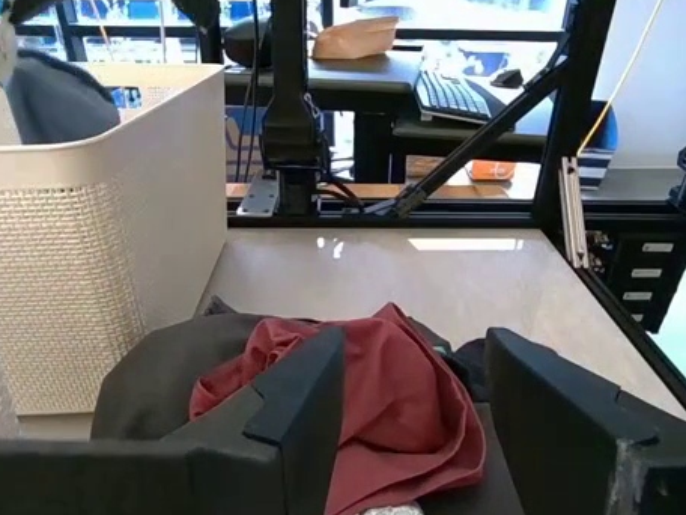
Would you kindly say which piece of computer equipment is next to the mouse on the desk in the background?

A keyboard

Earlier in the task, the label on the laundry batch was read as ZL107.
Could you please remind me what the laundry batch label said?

The laundry batch label said ZL107.

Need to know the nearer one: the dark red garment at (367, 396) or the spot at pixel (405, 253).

The dark red garment at (367, 396)

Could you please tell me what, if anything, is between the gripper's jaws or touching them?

Crumpled red and dark fabric

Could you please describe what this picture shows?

A gripper with two dark jaws is over a pile of crumpled red and dark cloth on a light tabletop, with a woven-textured cream basket on the left and a desk with a keyboard behind a black frame.

